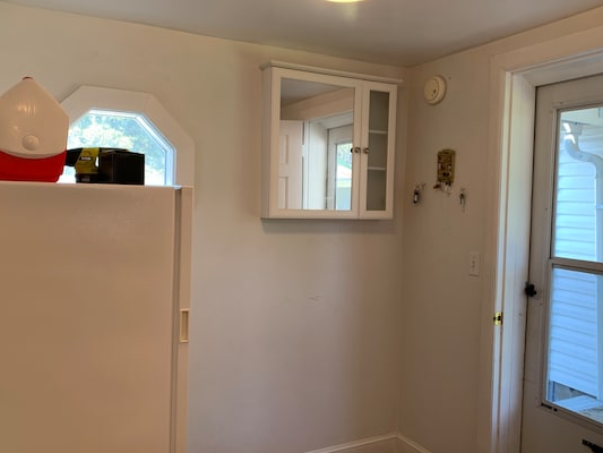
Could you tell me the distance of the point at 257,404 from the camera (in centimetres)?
261

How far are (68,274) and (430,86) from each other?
2124 millimetres

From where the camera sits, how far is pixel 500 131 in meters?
2.30

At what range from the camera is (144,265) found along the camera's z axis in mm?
1255

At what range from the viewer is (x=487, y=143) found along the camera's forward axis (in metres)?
2.39

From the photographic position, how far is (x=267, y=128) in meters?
2.48

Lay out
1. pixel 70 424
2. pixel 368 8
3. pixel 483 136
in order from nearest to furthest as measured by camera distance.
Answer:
pixel 70 424 → pixel 368 8 → pixel 483 136

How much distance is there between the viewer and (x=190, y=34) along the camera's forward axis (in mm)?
2359

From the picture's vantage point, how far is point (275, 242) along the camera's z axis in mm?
2614

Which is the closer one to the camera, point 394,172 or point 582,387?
point 582,387

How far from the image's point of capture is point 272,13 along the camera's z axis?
6.76 ft

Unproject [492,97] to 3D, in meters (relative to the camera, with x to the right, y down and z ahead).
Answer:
(0.86, -0.58, 2.34)

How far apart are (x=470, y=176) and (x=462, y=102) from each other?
37 cm

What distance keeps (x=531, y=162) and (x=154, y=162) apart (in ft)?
5.61

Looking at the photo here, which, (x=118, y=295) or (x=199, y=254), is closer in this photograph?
(x=118, y=295)

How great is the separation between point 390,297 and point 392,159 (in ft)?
2.58

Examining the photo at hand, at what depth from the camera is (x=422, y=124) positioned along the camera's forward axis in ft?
9.24

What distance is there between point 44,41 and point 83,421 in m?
1.59

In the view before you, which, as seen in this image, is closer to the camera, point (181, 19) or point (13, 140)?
point (13, 140)

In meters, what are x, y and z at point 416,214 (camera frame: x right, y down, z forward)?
(0.64, -0.07, 2.87)

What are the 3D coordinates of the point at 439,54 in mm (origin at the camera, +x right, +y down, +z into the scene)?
(700, -870, 2628)

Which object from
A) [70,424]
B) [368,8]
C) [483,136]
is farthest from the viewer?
[483,136]

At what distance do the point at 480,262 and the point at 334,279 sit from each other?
0.76 m
